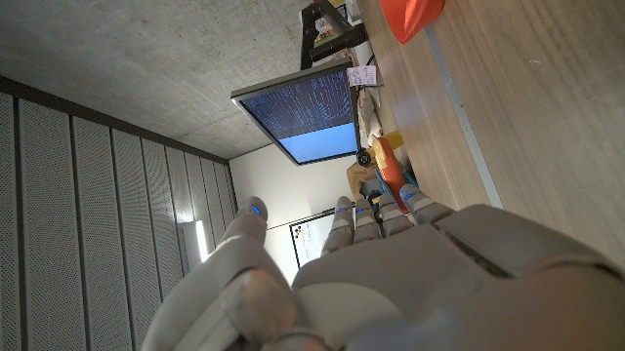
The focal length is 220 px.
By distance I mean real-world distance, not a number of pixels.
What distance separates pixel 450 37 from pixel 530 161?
5.54 inches

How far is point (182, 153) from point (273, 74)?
3.845 feet

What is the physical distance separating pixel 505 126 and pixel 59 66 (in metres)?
1.828

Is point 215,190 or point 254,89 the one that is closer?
point 254,89

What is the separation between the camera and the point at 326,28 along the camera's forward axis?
930 millimetres

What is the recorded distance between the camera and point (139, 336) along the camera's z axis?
128.6 cm

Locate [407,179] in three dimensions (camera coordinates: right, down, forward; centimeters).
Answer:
(27.0, -1.7, 62.0)

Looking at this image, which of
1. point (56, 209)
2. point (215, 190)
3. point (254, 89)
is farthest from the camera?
point (215, 190)

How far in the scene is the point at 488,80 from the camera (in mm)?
190

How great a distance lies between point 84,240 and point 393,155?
161.8 cm

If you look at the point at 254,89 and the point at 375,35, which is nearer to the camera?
the point at 375,35

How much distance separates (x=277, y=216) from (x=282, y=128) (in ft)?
5.807

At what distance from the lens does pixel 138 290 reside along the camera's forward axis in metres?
1.355

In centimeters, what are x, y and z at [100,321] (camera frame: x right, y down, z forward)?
(-112.7, 65.6, 114.3)

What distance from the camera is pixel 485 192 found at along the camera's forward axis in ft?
0.797

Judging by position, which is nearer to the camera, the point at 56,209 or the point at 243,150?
the point at 56,209

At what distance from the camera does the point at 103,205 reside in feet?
4.307

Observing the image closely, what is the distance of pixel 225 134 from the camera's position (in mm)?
2112

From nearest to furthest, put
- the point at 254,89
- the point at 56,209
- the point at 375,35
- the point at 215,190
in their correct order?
the point at 375,35 → the point at 254,89 → the point at 56,209 → the point at 215,190

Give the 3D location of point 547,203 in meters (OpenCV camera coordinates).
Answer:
(0.179, 0.012, 0.166)

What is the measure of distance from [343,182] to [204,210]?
143.3 centimetres

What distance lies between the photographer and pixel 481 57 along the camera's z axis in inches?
7.52

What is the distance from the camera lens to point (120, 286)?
1274 mm
